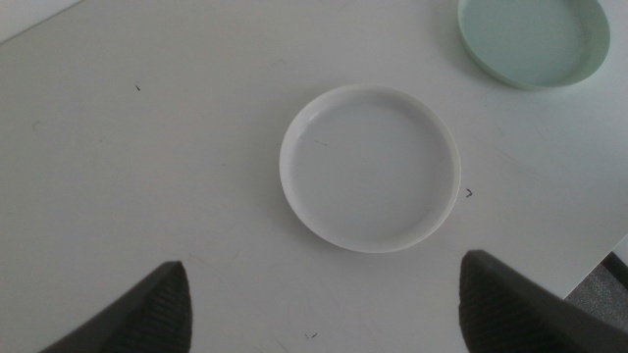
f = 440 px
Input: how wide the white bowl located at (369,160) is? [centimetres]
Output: 18.3cm, roughly.
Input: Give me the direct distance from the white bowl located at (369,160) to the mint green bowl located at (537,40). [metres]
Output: Looks like 0.272m.
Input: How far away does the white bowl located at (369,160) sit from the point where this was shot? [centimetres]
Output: The camera is 48.8cm from the white bowl located at (369,160).
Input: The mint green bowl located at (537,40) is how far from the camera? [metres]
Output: I'd say 0.555m.
